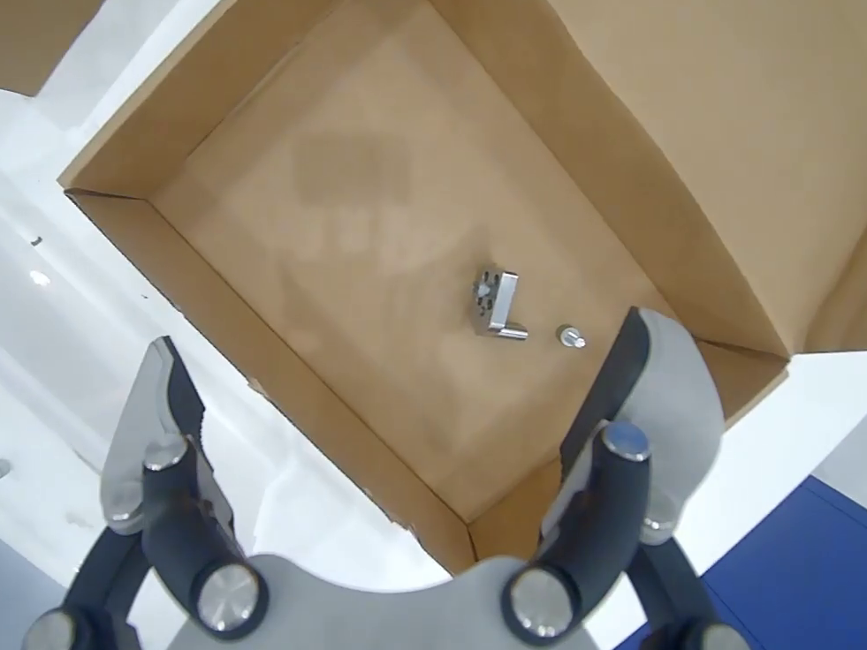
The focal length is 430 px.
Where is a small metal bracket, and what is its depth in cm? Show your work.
Position in the image: (493, 288)
Endpoints: (489, 266), (502, 336)
Size in the image = √((502 - 489)² + (336 - 266)²) = 71 px
Actual size ≈ 4.3 cm
Distance = focal length × actual size / size in the image = 430 × 4.3 / 71 = 26.0 cm
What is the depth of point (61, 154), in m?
0.249
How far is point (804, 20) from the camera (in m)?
0.214
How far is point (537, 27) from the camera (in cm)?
19.5
